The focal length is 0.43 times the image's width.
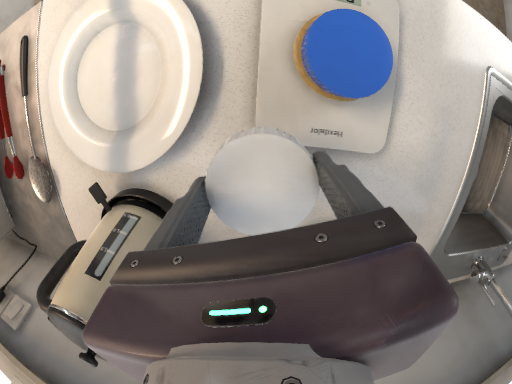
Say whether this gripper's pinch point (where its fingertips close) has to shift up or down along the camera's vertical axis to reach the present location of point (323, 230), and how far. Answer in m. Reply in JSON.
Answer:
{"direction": "down", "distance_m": 0.026}

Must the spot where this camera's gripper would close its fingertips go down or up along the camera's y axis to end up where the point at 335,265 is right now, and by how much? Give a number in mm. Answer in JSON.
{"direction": "down", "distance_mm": 33}

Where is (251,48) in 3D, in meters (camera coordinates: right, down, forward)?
(-0.005, -0.168, 0.220)

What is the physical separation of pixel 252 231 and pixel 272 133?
3.32 inches

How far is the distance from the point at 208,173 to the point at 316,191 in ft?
0.277

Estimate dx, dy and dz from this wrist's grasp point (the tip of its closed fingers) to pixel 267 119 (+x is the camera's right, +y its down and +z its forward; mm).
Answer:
(9, -70, 58)

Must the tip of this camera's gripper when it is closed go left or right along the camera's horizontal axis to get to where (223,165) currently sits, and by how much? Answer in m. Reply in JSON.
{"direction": "left", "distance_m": 0.028}

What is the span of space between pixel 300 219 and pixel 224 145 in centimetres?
8.6

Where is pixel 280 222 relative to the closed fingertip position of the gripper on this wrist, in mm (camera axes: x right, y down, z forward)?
(16, 38, -3)

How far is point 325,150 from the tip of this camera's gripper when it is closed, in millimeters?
131

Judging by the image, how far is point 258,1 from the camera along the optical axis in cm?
19.1

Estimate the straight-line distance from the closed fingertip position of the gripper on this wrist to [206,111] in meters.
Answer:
0.131

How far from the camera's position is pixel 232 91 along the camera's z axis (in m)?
0.245

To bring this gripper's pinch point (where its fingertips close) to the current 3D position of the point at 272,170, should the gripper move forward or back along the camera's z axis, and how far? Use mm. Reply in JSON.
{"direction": "back", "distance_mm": 24}

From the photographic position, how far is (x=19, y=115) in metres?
0.244

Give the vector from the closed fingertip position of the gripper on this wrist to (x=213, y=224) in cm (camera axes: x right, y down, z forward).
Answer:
(-7.0, 6.3, 14.9)

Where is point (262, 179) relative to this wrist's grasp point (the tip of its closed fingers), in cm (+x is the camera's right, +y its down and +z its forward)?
(0.0, 0.3, -2.0)

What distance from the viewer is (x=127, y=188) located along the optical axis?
311 millimetres

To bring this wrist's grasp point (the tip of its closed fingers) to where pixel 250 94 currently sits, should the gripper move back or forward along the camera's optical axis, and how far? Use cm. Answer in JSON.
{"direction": "forward", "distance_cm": 6.1}

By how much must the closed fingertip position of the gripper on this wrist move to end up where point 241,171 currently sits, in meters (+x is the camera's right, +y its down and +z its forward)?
(-0.015, -0.002, -0.023)
